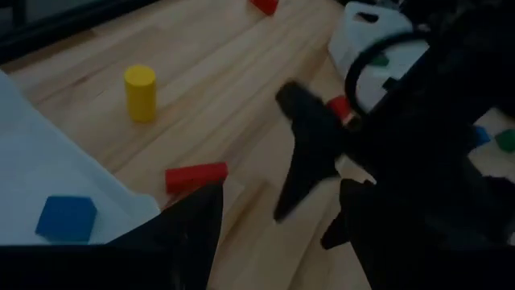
### If you kept only the pixel columns with index above width / 2, would the blue block @ (x=68, y=214) still be visible?
no

### Which border of the frame, left or right, lies furthest from the blue block @ (x=68, y=214)?
right

